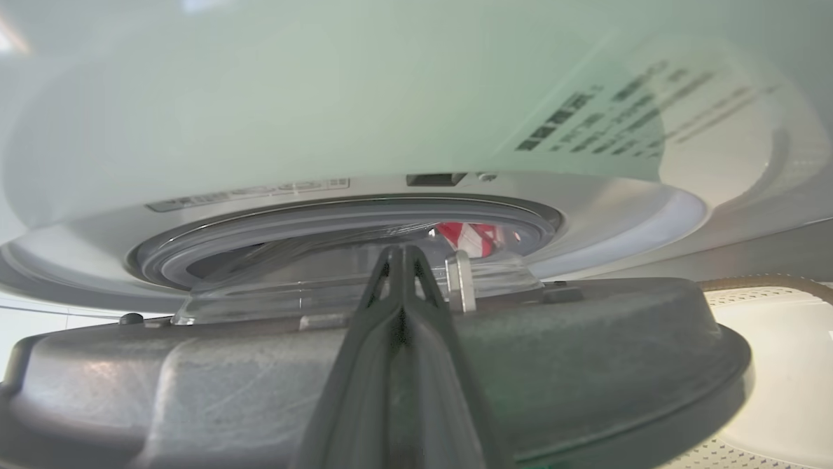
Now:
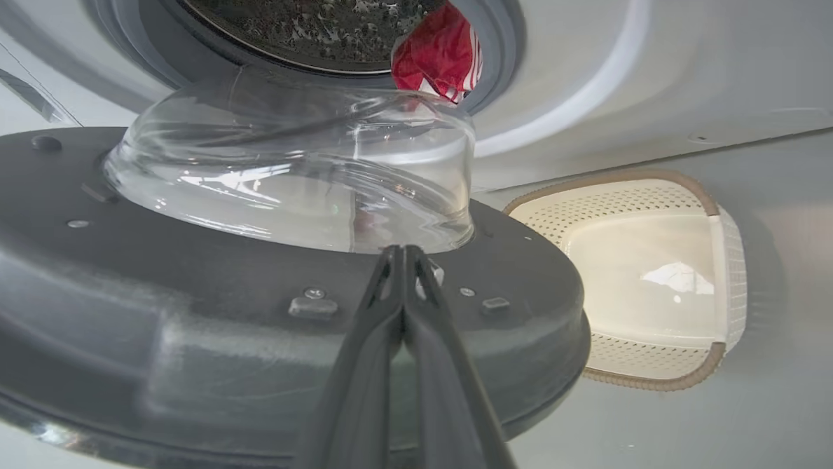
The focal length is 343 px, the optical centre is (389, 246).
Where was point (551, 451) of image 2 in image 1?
out of view
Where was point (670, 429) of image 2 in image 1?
out of view
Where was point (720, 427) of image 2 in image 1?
out of view
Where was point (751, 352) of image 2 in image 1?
out of view
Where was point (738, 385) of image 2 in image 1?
out of view
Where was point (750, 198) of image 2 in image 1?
out of view
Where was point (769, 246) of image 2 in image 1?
out of view
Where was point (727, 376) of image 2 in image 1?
out of view
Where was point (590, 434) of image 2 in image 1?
out of view
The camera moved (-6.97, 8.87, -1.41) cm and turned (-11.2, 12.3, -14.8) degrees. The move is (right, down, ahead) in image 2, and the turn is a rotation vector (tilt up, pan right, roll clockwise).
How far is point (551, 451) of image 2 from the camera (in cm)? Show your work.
Match in image 1: out of view, so can't triangulate
Depth by eye ≈ 50.1 cm
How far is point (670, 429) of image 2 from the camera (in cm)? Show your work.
Match in image 1: out of view, so can't triangulate
Depth by eye ≈ 38.7 cm
